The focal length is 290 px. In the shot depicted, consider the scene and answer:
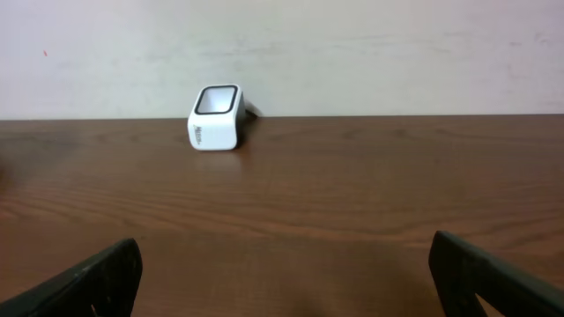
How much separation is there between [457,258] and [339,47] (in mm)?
494

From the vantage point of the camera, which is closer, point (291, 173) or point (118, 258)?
point (118, 258)

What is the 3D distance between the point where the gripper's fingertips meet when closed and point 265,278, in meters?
0.20

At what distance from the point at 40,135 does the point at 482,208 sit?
0.85 metres

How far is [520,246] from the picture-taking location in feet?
0.90

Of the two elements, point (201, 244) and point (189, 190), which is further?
point (189, 190)

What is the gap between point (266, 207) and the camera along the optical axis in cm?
36.3

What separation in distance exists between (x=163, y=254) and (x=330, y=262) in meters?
0.18

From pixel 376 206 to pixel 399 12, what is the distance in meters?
0.34

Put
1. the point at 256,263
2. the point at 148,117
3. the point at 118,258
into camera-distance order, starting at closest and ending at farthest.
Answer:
the point at 118,258 < the point at 256,263 < the point at 148,117

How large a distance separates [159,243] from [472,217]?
35.3cm

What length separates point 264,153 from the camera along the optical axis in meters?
0.48

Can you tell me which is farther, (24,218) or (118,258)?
(24,218)

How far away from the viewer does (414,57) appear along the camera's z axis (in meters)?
0.50

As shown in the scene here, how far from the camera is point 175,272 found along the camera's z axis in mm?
290

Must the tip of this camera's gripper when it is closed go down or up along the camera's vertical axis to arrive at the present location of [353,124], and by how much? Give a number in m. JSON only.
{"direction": "up", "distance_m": 0.096}

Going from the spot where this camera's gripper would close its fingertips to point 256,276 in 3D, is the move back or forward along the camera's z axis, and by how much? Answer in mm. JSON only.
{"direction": "forward", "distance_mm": 183}

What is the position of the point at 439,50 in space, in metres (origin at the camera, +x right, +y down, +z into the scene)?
(0.275, -0.183, 0.487)

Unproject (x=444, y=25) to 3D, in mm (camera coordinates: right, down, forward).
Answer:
(273, -217, 468)

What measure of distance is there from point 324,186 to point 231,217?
0.13 meters

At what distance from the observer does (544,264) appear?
0.26 meters

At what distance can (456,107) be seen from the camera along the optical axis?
529 millimetres

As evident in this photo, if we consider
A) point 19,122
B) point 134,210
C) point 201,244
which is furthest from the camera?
point 19,122

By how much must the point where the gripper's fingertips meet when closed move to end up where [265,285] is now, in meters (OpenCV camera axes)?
(-0.013, 0.086, 0.172)

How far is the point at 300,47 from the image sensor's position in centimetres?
52.9

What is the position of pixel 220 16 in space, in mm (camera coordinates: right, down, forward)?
(-109, -261, 527)

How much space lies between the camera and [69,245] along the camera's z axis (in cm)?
33.9
